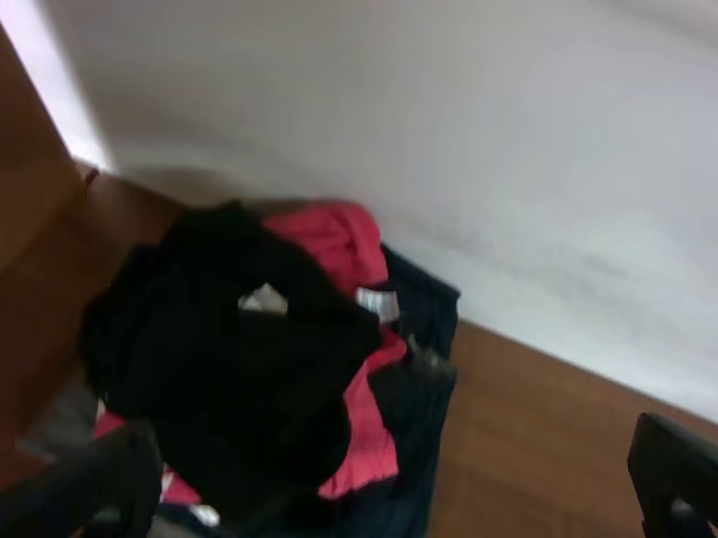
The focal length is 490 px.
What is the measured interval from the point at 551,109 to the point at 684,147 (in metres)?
0.085

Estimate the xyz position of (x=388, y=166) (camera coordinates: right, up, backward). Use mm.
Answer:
(25, 85, -402)

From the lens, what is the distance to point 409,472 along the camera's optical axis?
39.0cm

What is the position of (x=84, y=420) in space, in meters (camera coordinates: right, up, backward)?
(-0.218, -0.121, -0.404)

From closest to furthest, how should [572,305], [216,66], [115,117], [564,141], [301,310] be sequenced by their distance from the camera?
[564,141] < [301,310] < [216,66] < [572,305] < [115,117]

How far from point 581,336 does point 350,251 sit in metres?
0.257

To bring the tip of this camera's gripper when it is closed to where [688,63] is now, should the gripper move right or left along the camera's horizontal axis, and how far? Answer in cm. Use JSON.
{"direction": "right", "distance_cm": 17.2}

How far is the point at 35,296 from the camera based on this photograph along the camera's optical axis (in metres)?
0.501

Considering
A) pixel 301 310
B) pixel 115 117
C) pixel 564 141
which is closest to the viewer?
pixel 564 141

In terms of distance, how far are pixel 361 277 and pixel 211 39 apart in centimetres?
22.6

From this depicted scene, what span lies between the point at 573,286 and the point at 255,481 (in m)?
0.311

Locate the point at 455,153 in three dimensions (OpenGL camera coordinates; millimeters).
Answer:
(73, 87, -362)

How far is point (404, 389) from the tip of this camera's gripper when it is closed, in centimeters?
32.6

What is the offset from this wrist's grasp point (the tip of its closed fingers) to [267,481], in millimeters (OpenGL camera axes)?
(-63, -98, -210)

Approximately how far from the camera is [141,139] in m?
0.509

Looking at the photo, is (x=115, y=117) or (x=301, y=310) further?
(x=115, y=117)

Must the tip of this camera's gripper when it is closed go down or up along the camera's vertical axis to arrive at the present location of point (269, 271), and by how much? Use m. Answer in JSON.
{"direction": "up", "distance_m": 0.032}

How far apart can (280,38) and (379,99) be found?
8.0cm

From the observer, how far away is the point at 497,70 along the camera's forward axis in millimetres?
297

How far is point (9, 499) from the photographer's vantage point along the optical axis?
0.219ft

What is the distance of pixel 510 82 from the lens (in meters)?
0.299

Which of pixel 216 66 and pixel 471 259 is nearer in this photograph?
pixel 216 66

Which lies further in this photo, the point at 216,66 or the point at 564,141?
the point at 216,66

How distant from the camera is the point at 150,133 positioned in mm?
494

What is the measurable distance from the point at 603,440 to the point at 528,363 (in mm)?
110

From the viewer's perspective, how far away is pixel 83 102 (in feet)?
1.625

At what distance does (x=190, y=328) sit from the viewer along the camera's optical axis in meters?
0.329
